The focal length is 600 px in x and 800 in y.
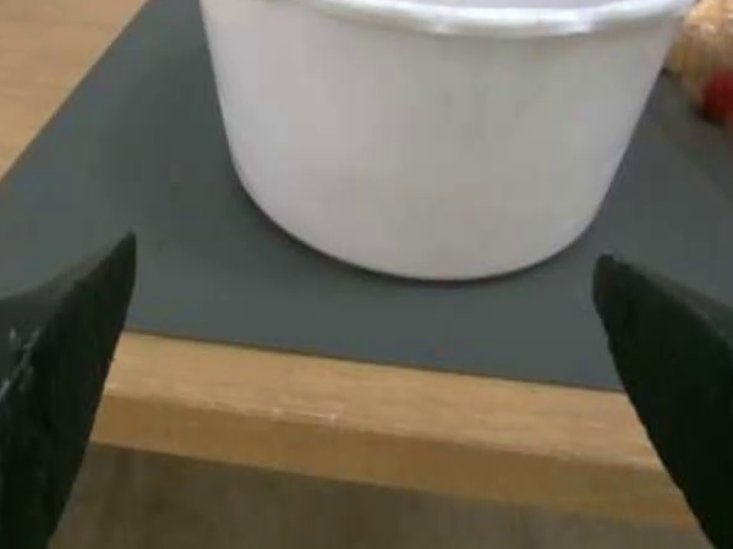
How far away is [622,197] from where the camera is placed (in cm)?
29.6

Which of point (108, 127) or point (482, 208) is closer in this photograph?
point (482, 208)

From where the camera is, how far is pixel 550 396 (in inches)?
8.39

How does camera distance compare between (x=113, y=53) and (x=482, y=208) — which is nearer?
(x=482, y=208)

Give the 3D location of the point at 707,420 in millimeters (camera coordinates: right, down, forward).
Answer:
(53, 17, 97)

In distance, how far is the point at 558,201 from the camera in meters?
0.233

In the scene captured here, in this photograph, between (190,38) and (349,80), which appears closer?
(349,80)

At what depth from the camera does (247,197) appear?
0.277 metres

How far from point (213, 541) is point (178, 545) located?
0.061 metres

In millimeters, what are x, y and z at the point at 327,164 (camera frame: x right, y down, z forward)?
(-15, -31, 220)

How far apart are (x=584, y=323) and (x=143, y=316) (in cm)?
16.9

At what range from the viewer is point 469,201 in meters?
0.219

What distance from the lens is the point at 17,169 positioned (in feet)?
0.915

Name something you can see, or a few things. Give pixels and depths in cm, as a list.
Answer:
- bowl [439, 73]: 18.7 cm

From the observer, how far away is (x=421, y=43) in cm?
18.2

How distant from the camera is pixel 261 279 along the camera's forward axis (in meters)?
0.240

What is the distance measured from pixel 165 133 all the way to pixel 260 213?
0.079m

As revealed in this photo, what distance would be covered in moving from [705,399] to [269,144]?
0.569 feet
